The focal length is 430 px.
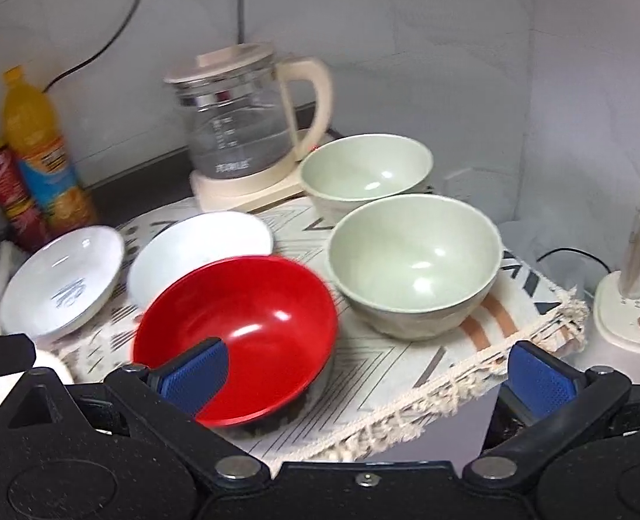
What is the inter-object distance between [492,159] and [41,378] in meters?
1.067

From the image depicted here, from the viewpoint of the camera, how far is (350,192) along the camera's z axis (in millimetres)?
526

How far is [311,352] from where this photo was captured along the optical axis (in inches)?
13.16

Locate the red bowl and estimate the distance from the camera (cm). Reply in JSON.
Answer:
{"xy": [249, 306], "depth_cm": 37.7}

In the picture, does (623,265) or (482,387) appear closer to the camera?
(482,387)

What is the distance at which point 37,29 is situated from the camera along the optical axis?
17.82 inches

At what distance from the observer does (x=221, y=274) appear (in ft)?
1.212

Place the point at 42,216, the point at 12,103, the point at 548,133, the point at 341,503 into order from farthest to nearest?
the point at 548,133 > the point at 42,216 > the point at 12,103 > the point at 341,503

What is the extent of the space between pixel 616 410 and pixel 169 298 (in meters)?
0.338

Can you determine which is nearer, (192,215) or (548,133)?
(192,215)

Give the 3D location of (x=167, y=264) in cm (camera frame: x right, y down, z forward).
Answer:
(-17.8, 0.7, 48.7)

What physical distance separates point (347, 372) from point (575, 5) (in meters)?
0.850

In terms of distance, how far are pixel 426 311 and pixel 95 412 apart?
0.248 m

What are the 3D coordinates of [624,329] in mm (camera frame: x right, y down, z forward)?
(498, 124, 586)

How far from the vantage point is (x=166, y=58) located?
571mm

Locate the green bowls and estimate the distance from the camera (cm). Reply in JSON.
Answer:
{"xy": [367, 170], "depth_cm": 52.4}

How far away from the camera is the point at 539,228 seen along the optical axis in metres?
1.047

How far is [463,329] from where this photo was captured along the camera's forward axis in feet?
1.203

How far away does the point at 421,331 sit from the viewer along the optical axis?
1.087 ft
